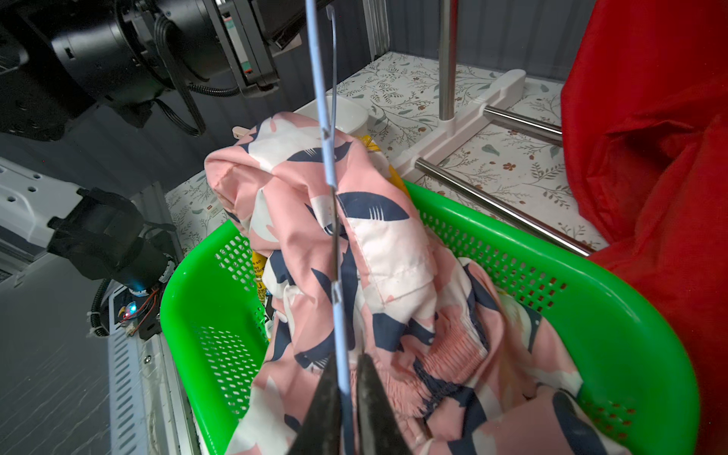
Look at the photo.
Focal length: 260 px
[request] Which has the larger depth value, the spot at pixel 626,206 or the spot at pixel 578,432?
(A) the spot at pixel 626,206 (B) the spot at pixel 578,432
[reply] A
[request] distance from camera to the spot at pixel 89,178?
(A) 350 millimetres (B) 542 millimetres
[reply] B
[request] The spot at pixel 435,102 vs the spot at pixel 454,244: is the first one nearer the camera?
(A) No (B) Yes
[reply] A
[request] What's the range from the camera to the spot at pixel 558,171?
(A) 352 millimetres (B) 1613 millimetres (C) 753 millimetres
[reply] A
